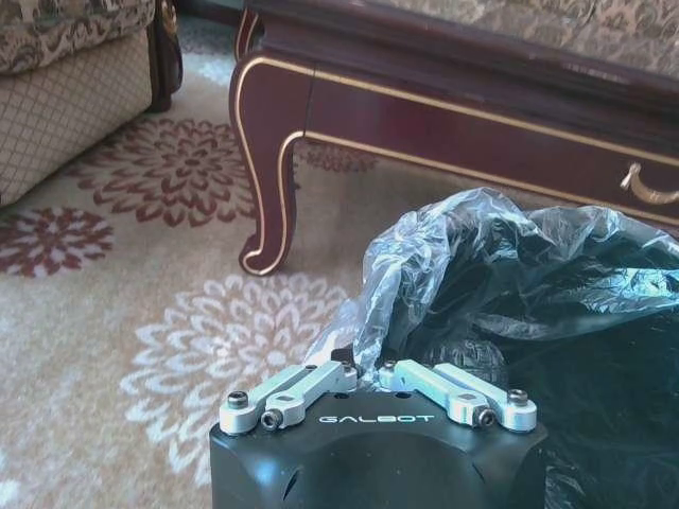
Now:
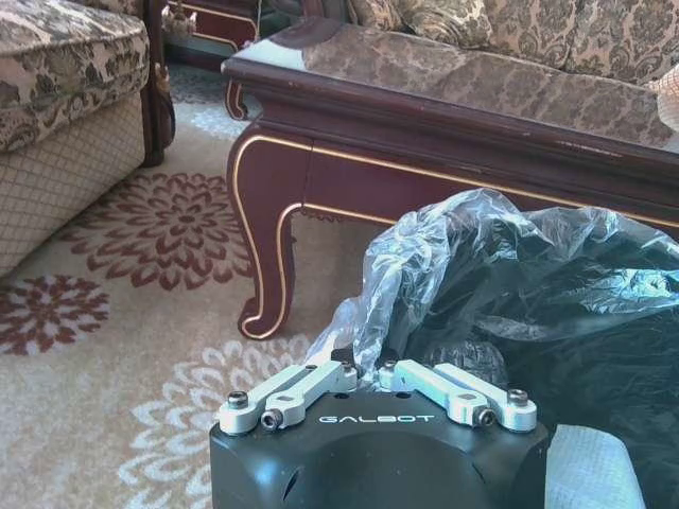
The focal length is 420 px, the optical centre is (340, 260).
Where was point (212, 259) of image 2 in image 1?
[217, 200]
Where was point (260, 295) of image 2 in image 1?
[261, 229]
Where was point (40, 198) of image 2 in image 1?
[46, 129]
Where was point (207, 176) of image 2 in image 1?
[214, 124]
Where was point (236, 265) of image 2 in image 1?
[239, 207]
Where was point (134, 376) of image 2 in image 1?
[137, 301]
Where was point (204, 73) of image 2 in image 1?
[213, 25]
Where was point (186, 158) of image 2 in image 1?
[193, 106]
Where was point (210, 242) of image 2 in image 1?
[215, 185]
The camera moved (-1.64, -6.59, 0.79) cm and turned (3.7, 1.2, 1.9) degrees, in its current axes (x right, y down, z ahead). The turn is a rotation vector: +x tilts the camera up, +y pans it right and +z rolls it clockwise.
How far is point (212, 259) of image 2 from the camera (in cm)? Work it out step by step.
In image 1: (217, 200)
Lens distortion: small
Corrected for the turn = (217, 200) rotated by (-3.7, -1.2, -1.9) degrees = (207, 231)
Shift in y = 231 − 259 = -28 px
Pixels from centre = 231 − 260 = -29 px
Depth = (focal length × move down − pixels from centre × move ahead) ÷ shift = (420 × (-6.59) − (-29) × 0.79) ÷ (-28) = (-2767.8 − (-22.91)) ÷ (-28) = -2744.89 ÷ (-28) = 98.0 cm
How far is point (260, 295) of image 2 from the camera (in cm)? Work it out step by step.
In image 1: (261, 229)
Lens distortion: small
Corrected for the turn = (261, 229) rotated by (-3.7, -1.2, -1.9) degrees = (252, 259)
Shift in y = 259 − 295 = -36 px
Pixels from centre = 259 − 260 = -1 px
Depth = (focal length × move down − pixels from centre × move ahead) ÷ shift = (420 × (-6.59) − (-1) × 0.79) ÷ (-36) = (-2767.8 − (-0.79)) ÷ (-36) = -2767.01 ÷ (-36) = 76.9 cm
